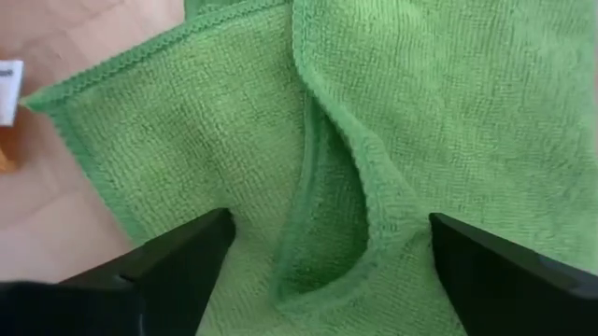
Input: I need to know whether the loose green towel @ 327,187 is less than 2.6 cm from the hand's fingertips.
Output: yes
